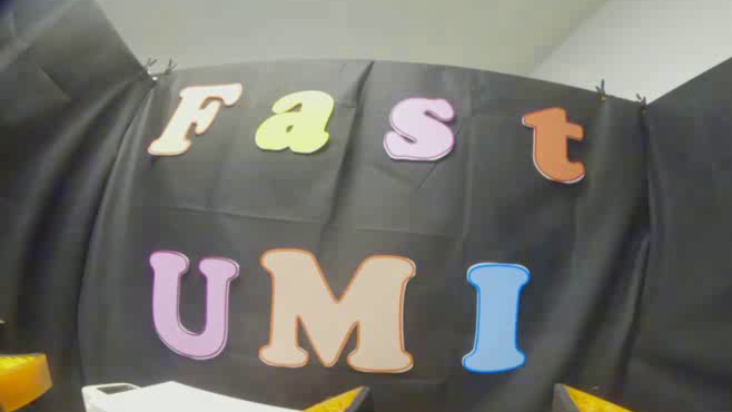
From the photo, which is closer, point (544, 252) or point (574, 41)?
point (544, 252)

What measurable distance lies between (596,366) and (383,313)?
59.8 cm

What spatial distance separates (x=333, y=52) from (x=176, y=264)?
5.649 feet

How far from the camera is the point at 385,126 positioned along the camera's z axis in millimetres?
960

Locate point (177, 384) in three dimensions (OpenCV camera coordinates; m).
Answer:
(-0.510, 0.462, 0.697)

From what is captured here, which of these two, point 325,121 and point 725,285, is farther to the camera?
point 325,121

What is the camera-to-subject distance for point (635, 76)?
1.02 m

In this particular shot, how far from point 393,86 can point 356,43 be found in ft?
3.85

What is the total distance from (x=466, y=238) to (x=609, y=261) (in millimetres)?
385

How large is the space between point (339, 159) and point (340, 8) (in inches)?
51.96

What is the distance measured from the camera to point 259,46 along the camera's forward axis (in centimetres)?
196.2

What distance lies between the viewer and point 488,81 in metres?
1.00

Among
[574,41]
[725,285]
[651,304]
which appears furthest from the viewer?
[574,41]

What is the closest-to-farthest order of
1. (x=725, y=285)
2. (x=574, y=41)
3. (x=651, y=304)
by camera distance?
(x=725, y=285) < (x=651, y=304) < (x=574, y=41)

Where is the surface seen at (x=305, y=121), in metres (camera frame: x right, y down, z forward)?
(-0.182, -0.269, 0.990)

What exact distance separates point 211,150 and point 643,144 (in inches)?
50.94

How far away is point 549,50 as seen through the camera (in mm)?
1793

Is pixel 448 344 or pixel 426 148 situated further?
pixel 426 148

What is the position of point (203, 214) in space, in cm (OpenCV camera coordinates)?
(-45.2, 1.4, 90.9)

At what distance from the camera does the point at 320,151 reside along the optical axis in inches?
37.25

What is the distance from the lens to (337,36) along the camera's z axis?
189.0 centimetres

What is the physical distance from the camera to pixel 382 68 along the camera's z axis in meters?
1.06

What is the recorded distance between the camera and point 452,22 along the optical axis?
1729 mm
